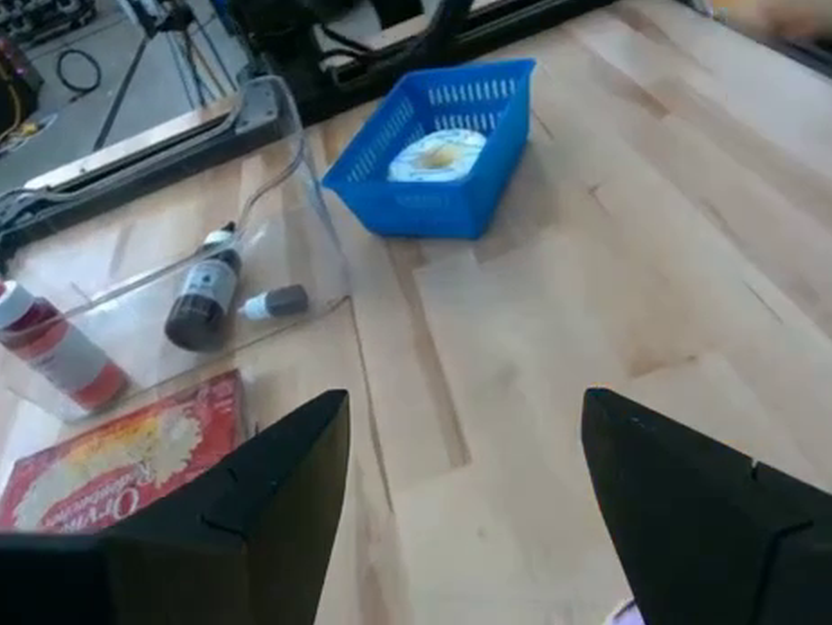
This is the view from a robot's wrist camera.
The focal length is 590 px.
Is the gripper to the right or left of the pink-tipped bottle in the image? Right
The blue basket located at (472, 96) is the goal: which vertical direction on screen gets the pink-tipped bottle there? Up
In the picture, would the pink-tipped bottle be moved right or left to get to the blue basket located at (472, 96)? Right
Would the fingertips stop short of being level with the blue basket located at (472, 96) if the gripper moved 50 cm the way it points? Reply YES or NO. NO
